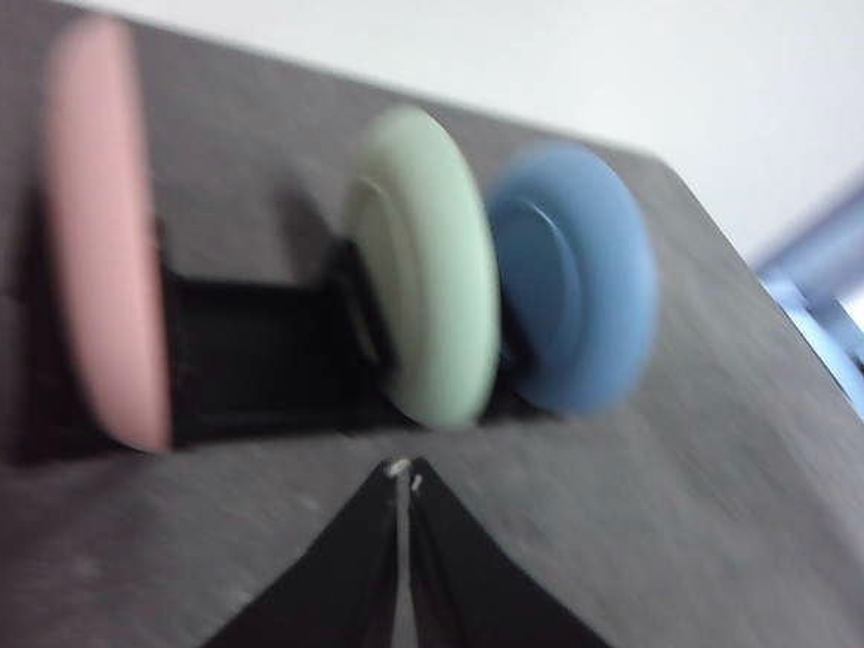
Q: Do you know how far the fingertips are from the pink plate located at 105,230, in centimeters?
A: approx. 15.9cm
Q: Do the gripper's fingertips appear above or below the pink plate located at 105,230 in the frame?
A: below
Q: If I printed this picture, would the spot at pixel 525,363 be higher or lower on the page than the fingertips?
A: higher
